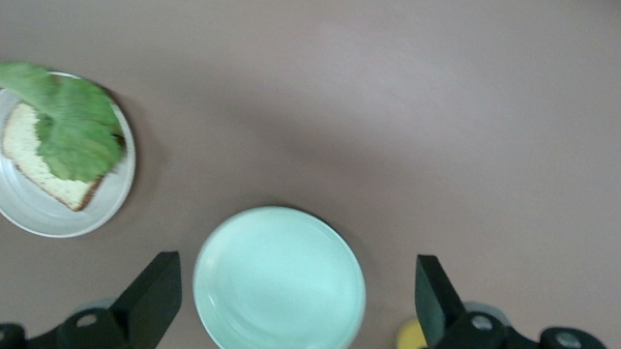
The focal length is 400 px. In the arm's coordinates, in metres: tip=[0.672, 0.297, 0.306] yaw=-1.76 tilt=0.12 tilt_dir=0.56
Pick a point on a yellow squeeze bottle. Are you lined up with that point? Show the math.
Yellow squeeze bottle: at (412, 340)
Where the gripper would land: (339, 162)
Offset right in the picture ~ 0.083 m
Offset up in the picture ~ -0.204 m
Picture right, in the arm's axes = (cos(yaw), sin(yaw)) = (cos(-1.76), sin(-1.76)) = (-0.188, -0.982)
Picture up, in the arm's axes = (-sin(yaw), cos(yaw)) = (0.982, -0.188)
Move = offset right * picture right + offset up * picture up = 0.083 * (-0.188, -0.982) + (-0.204) * (0.982, -0.188) = (-0.216, -0.043) m
New position = tip + move = (0.672, 0.297) + (-0.216, -0.043) = (0.456, 0.254) m
Distance to move = sqrt((-0.216)**2 + (-0.043)**2) = 0.220 m
Lined up (within 0.02 m)? 0.220 >= 0.02, so no
